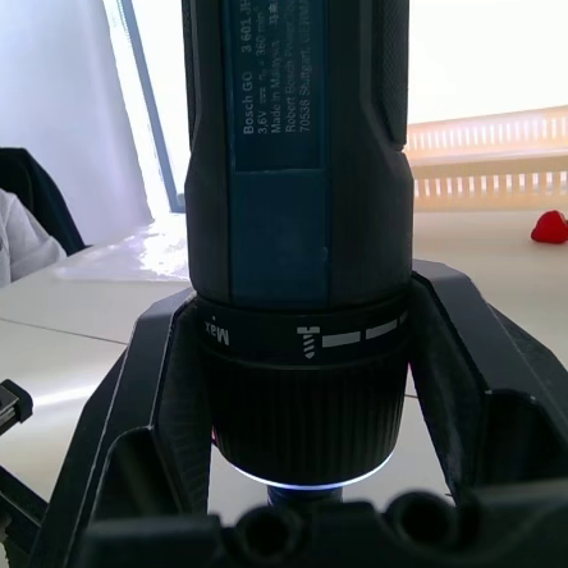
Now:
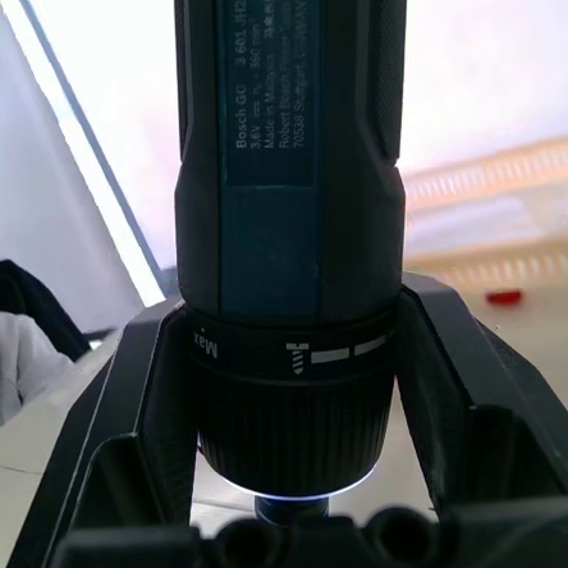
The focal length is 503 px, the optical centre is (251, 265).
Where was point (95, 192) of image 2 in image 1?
[127, 100]
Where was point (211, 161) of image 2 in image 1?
on the gripper
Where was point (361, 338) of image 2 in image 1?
on the gripper
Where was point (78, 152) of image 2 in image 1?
[120, 55]
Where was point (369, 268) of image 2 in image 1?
on the gripper
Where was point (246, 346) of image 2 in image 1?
on the gripper
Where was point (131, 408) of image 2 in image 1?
on the gripper
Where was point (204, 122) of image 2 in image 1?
on the gripper
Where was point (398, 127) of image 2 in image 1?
on the gripper
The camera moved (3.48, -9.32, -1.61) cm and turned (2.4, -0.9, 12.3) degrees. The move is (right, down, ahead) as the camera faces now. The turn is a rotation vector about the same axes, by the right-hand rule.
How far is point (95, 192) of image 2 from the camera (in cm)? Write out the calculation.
Same point in image 1: (127, 100)
Lens distortion: small
Without the rotation = (127, 100) rotated by (-2.4, 0.9, -12.3) degrees = (107, 152)
Parallax in y = 152 - 192 = -40 px
Pixels from centre = 152 - 265 = -113 px
Depth = (focal length * move down - pixels from centre * move ahead) / parallax = (503 * (-9.32) - (-113) * (-1.61)) / (-40) = (-4687.96 - 181.93) / (-40) = -4869.89 / (-40) = 121.7 cm
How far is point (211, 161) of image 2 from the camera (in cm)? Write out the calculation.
Same point in image 1: it moves with the camera, so can't triangulate
Depth by eye: about 6.9 cm
